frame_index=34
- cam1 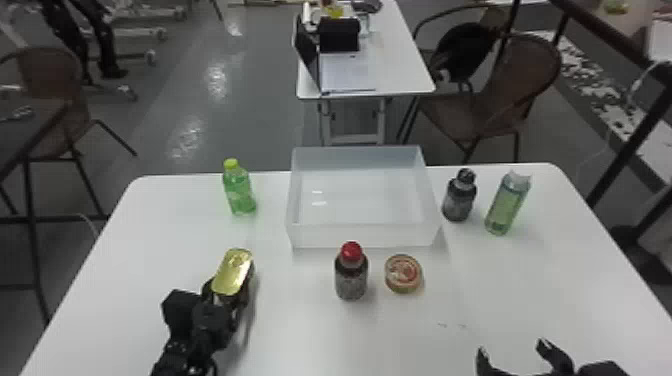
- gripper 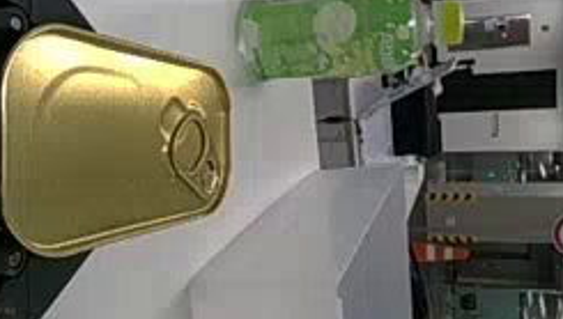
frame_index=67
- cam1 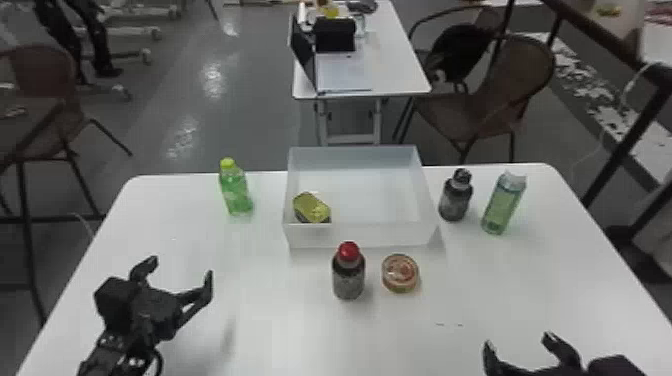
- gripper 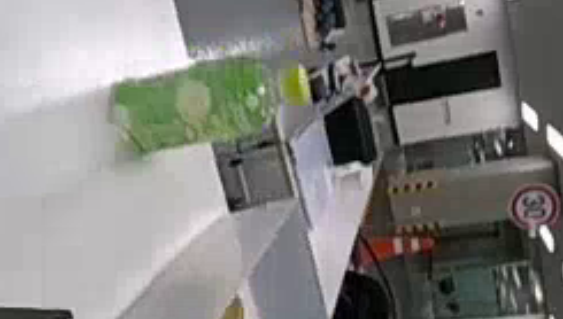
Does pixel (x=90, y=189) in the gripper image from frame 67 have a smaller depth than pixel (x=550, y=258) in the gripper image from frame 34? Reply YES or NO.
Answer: YES
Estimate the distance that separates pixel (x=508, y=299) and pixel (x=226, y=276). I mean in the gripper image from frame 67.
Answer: 378.0 in
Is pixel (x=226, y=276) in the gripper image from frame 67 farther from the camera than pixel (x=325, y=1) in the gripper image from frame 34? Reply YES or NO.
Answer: YES
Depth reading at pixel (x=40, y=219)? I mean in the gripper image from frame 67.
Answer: 12.5 in
